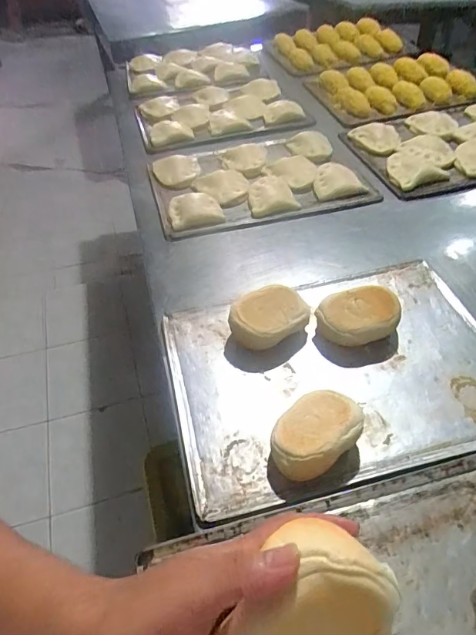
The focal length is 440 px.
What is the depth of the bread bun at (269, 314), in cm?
63.3
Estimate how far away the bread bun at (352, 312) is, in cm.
63.1
